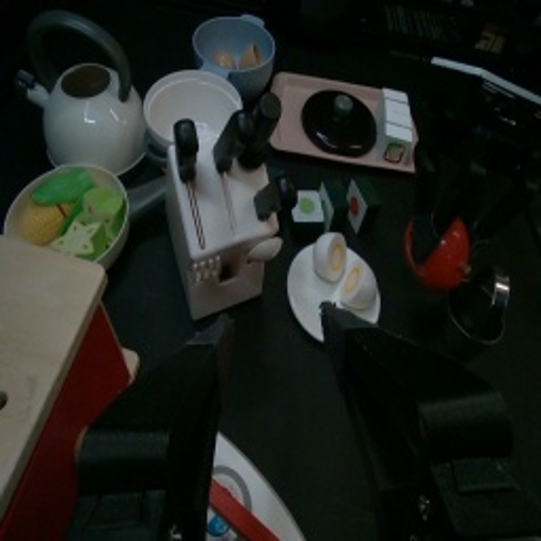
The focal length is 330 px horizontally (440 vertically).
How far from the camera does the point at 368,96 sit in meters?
0.583

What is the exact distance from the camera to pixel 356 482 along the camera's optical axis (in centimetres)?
31.2

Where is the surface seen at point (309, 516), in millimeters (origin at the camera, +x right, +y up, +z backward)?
(34, -165, -297)

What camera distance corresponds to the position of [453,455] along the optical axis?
57mm

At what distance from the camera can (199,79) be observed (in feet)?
1.536

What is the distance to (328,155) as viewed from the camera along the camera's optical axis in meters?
0.501

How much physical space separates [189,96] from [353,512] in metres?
0.438

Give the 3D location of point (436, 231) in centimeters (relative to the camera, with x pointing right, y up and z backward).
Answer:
(13.4, 2.5, -26.7)

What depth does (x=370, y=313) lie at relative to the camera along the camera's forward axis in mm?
381

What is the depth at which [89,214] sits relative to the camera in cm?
36.6

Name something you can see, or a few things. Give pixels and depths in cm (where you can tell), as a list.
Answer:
- knife block (216,222): 27.9 cm
- apple (440,252)

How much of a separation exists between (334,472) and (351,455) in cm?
2.2

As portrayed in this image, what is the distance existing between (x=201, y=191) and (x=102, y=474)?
23.6 centimetres

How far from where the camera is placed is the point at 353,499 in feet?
1.004
